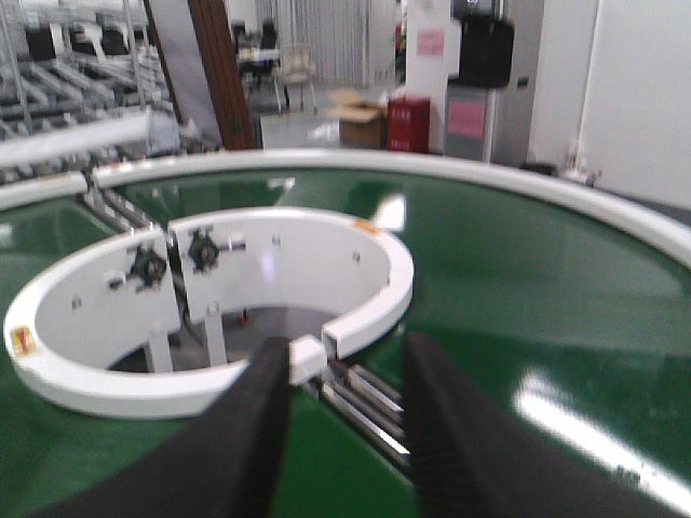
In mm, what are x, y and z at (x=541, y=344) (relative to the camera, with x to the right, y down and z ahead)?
(279, 144, 760)

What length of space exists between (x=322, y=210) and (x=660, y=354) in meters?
0.79

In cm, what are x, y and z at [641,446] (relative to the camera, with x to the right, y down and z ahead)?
(32.0, 21.8, 57.9)

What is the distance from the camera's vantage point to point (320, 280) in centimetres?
116.0

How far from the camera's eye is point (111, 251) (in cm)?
100.4

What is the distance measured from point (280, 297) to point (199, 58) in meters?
1.20

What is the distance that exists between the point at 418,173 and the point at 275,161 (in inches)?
17.59

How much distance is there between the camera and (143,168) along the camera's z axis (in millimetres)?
1564

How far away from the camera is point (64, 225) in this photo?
1.25 metres

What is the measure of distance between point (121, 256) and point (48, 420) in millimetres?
431

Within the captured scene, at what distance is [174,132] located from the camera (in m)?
2.09

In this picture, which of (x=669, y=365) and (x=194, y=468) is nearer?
(x=194, y=468)

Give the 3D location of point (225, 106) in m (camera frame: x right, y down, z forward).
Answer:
(-0.456, -0.525, 2.054)

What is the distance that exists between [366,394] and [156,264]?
0.57 metres

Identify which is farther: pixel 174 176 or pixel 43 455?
pixel 174 176

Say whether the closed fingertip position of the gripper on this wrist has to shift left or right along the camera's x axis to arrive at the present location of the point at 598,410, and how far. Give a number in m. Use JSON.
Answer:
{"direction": "right", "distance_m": 0.298}

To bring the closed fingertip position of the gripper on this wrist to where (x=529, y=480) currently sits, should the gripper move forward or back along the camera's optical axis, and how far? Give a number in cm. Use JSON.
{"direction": "back", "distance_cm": 5.3}

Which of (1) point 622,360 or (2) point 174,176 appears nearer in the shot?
(1) point 622,360

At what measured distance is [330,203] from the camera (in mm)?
1356

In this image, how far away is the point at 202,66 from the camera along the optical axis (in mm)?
2002

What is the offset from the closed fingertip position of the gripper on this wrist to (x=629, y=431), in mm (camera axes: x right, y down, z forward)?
(317, 179, 478)

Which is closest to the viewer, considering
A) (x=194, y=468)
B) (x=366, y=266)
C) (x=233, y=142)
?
(x=194, y=468)

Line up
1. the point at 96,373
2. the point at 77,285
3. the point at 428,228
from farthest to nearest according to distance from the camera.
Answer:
the point at 428,228 → the point at 77,285 → the point at 96,373

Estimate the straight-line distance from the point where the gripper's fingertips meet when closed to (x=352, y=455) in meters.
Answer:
0.50

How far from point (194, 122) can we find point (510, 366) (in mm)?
1909

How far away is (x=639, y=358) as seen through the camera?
0.72 metres

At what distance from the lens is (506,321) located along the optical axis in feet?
2.68
